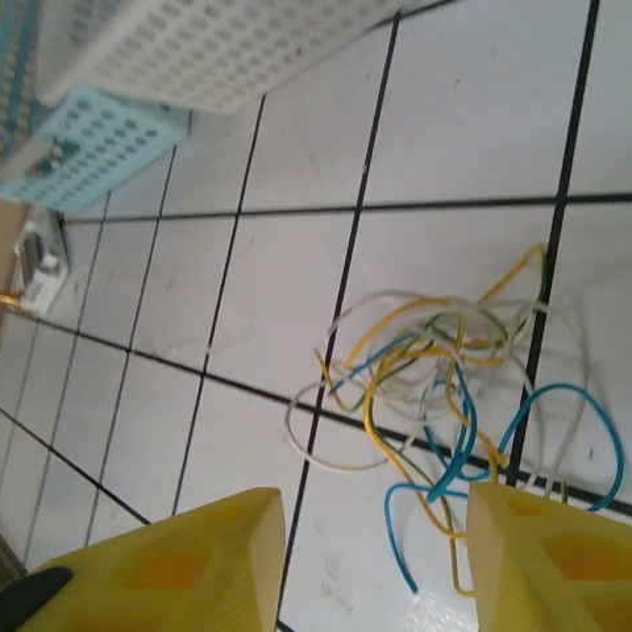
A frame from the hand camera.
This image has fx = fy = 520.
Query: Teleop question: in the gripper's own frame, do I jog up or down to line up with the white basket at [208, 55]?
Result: For pointing at the white basket at [208, 55], the required vertical shift in the gripper's frame is up.
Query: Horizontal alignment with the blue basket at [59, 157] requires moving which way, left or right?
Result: To center on the blue basket at [59, 157], the arm must translate left.
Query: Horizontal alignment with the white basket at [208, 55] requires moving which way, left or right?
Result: To center on the white basket at [208, 55], the arm must translate left.
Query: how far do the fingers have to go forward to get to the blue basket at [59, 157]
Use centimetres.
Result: Measured along the approach axis, the fingertips are short of the blue basket at [59, 157] by 32.6 cm.
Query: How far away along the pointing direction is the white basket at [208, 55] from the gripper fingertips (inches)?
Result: To be level with the white basket at [208, 55], the gripper must still advance 8.8 in.
